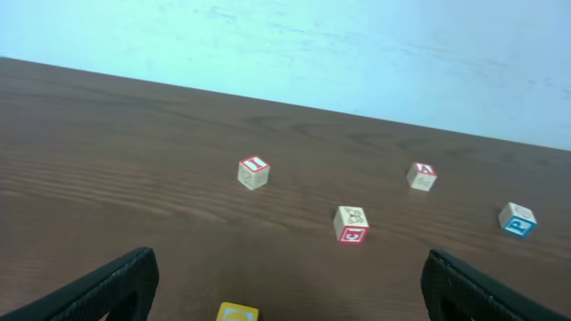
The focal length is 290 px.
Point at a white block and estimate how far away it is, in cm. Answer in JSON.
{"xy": [254, 166], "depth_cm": 37.9}
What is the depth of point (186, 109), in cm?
53.2
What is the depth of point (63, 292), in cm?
6.3
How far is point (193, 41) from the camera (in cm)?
60.0
